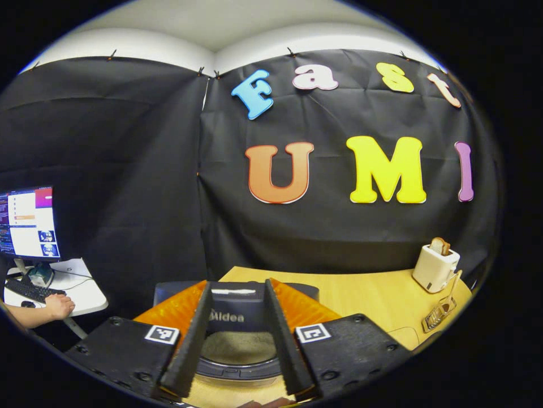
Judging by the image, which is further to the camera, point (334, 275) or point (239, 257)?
point (239, 257)

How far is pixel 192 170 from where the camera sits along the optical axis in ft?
2.829

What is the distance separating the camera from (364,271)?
629 mm

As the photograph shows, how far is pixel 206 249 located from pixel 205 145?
0.641 meters

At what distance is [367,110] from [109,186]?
1154 mm

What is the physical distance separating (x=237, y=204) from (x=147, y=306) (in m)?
0.867

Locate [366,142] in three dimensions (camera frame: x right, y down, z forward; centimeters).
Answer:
(36.6, -25.3, 56.7)

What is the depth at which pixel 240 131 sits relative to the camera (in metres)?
0.809

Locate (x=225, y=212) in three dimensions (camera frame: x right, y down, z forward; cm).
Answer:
(-21.6, 4.4, 82.6)

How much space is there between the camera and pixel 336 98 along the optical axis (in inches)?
23.24

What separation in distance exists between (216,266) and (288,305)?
91.4 cm

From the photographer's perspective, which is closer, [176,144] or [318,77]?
[318,77]

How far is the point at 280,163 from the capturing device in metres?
0.725

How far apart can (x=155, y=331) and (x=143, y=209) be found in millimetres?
844

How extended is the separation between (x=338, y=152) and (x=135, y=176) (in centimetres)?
88.8

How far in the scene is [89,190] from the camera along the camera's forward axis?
466mm

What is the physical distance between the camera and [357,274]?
2.051 feet

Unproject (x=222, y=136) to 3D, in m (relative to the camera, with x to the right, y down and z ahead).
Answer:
(-0.243, -0.398, 0.840)

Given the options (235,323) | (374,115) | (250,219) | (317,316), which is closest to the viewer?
(317,316)

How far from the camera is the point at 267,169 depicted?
2.444ft

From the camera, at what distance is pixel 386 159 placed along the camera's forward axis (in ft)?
1.778

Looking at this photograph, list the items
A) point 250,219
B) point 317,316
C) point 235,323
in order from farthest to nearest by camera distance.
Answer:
1. point 250,219
2. point 235,323
3. point 317,316

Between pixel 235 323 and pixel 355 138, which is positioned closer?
pixel 235 323
